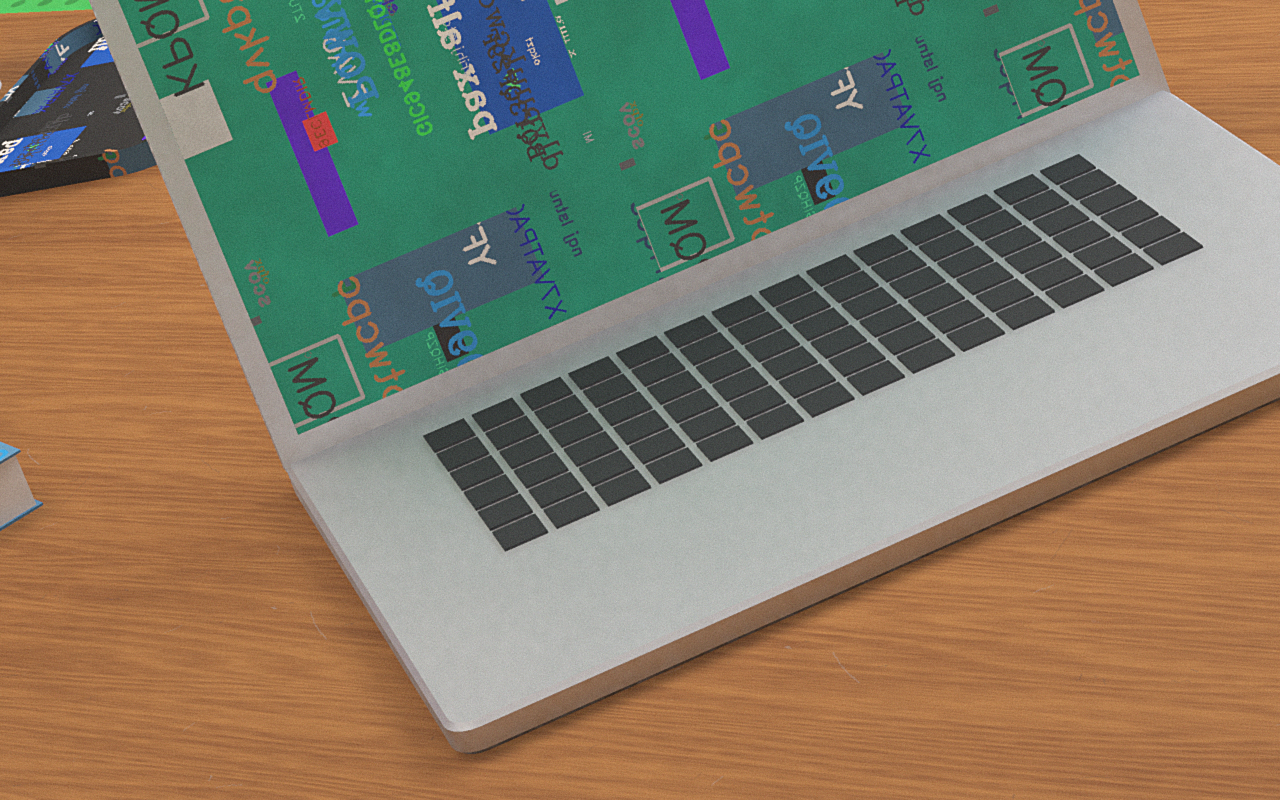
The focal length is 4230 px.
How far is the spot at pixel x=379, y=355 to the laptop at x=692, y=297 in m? About 0.12 m
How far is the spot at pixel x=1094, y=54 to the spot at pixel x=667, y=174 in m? About 0.17 m
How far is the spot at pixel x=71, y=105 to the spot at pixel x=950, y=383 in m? About 0.68 m
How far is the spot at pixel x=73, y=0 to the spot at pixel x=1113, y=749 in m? About 3.60 m
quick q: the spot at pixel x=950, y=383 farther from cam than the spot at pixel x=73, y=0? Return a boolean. False
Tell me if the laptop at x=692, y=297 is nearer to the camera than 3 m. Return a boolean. True
